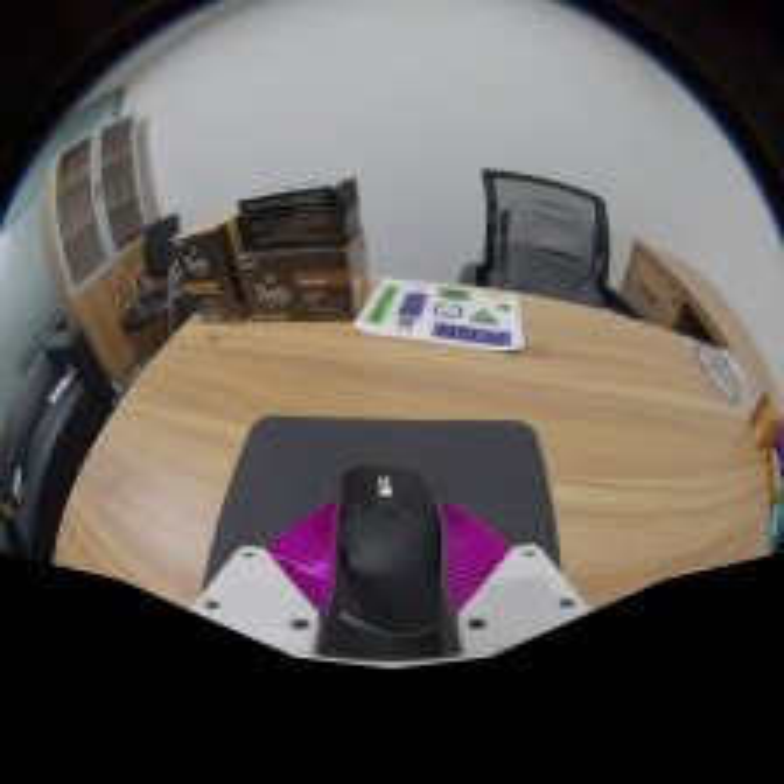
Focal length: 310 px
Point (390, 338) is 0.0 centimeters above the tabletop.
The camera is 21.6 centimeters above the tabletop.
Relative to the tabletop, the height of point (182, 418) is 0.0 centimeters.
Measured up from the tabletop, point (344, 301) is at 3.1 centimeters.
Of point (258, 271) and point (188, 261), point (188, 261) is higher.
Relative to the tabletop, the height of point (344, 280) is 6.0 centimeters.
